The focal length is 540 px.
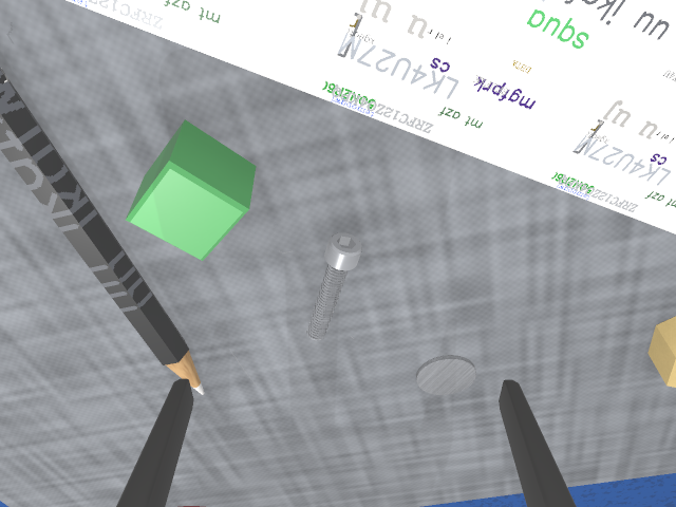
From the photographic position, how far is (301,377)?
0.626 ft

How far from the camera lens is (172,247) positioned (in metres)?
0.150

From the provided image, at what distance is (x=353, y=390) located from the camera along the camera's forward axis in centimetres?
19.7

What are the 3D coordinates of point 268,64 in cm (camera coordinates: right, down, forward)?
(-1.5, -4.1, 11.7)

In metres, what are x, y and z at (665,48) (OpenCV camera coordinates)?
(0.071, -0.044, 0.117)

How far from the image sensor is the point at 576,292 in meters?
0.166

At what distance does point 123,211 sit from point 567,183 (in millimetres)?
115

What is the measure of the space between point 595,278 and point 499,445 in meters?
0.096

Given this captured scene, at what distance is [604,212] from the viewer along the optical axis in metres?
0.146

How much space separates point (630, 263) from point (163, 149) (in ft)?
0.439

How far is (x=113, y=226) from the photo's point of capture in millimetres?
144

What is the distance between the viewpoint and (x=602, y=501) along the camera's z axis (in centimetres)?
26.5

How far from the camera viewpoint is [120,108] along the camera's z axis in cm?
12.3

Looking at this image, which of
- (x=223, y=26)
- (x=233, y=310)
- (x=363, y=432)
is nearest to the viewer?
(x=223, y=26)

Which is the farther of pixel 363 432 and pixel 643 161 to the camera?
pixel 363 432

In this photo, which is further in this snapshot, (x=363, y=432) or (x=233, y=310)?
(x=363, y=432)

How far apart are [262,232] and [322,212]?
18mm
